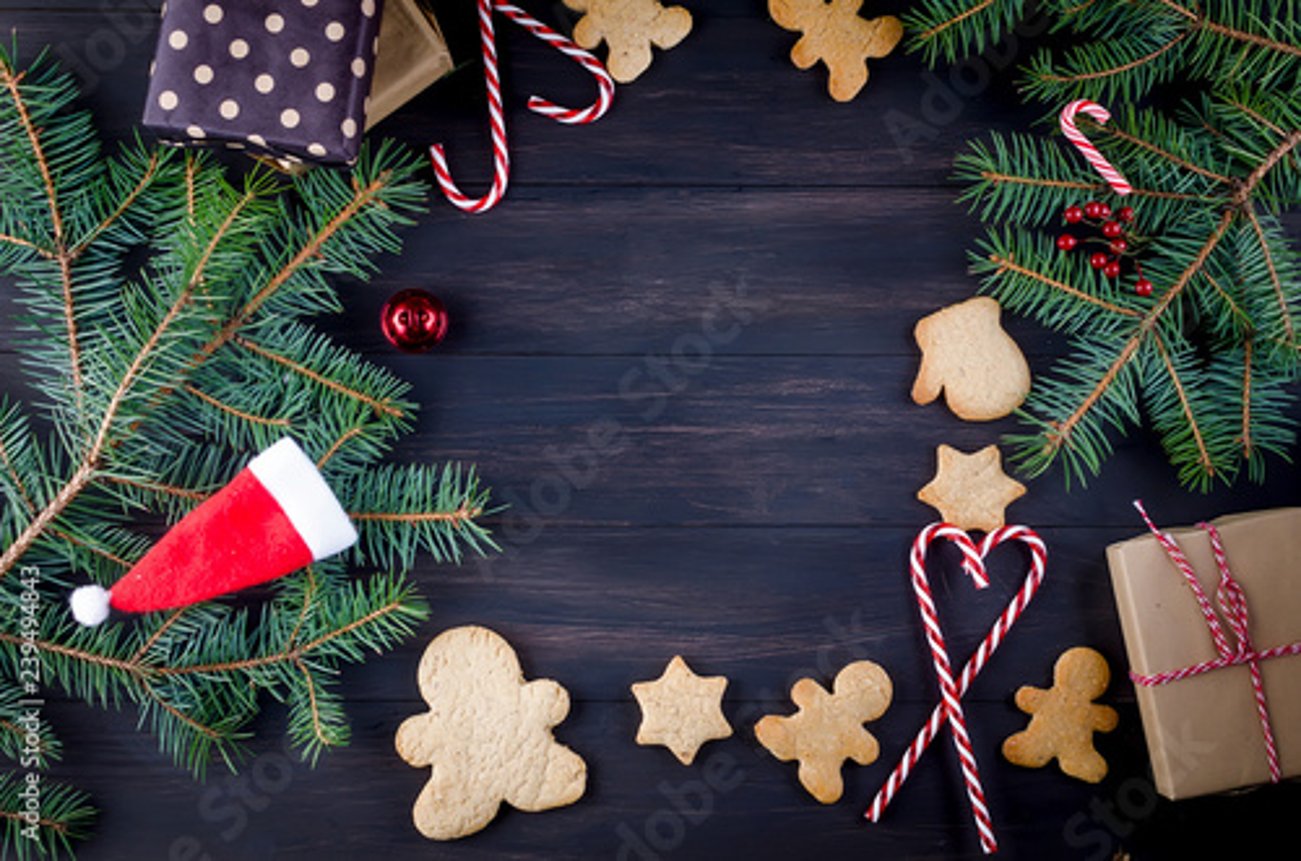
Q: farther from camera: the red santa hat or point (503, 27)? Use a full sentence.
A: Between the red santa hat and point (503, 27), the more distant from the lens is point (503, 27).
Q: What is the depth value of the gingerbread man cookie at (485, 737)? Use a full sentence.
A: The camera sees the gingerbread man cookie at (485, 737) at a depth of 586 mm.
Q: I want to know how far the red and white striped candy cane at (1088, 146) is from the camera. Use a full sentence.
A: The distance from the camera to the red and white striped candy cane at (1088, 146) is 565 mm.
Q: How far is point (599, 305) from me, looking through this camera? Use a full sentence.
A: The depth of point (599, 305) is 611 mm.
